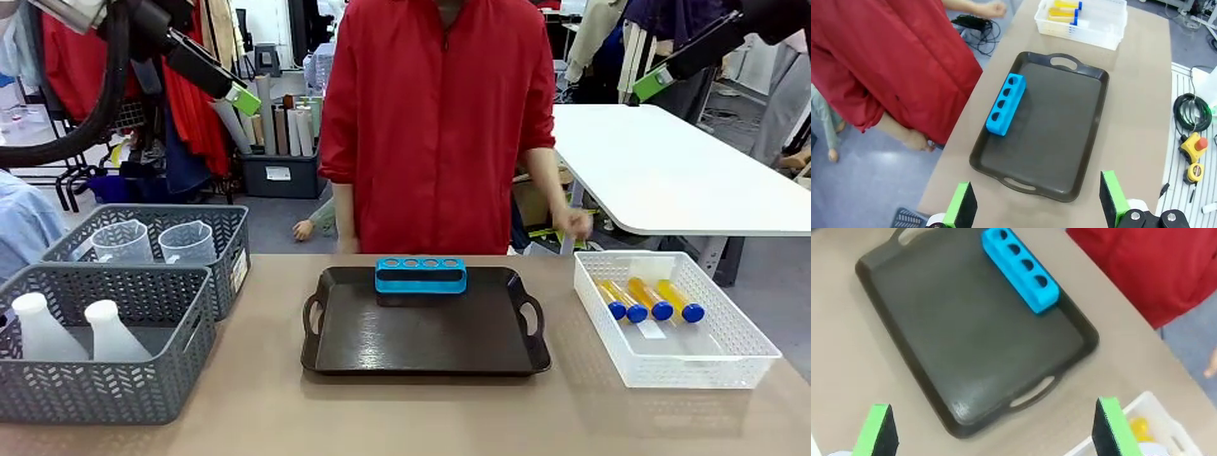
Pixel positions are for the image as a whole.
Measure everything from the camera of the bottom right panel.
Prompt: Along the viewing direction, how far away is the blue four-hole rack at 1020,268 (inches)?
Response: Its depth is about 24.7 inches.

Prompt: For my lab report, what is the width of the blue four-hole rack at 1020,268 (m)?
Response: Best guess: 0.062 meters.

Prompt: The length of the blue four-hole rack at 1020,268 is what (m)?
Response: It comes to about 0.177 meters.

